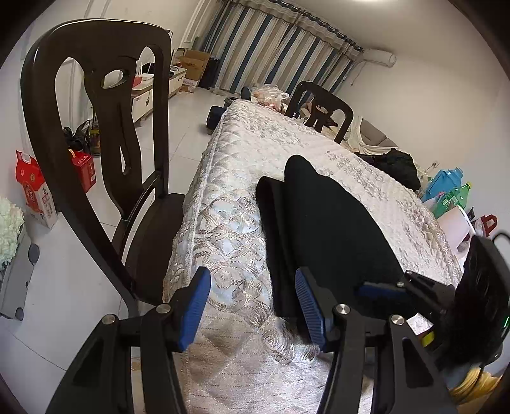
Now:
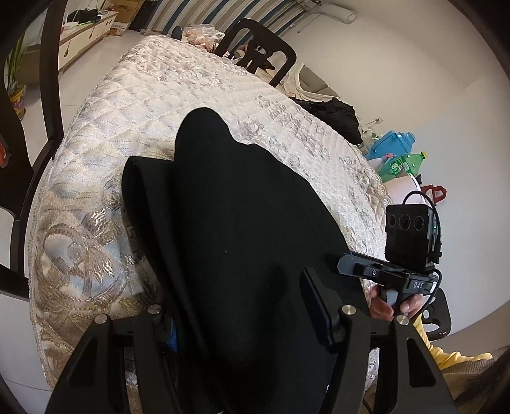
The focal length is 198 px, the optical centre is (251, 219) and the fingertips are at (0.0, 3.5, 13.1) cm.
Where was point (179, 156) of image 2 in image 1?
[287, 178]
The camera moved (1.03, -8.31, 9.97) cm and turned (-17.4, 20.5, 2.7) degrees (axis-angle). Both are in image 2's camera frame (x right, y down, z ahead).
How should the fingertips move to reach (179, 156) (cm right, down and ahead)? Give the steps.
In image 1: (287, 178)
Lens distortion: too large to triangulate
Depth by eye ≈ 12.4 cm
Right of the camera ≈ -5.0 cm
Down from the camera ≈ -4.4 cm
From the fingertips = (right, down, depth) − fingertips = (-5.0, -4.4, 12.4) − (0.0, 3.5, 13.1) = (-5.0, -7.9, -0.7) cm
Between the fingers? no
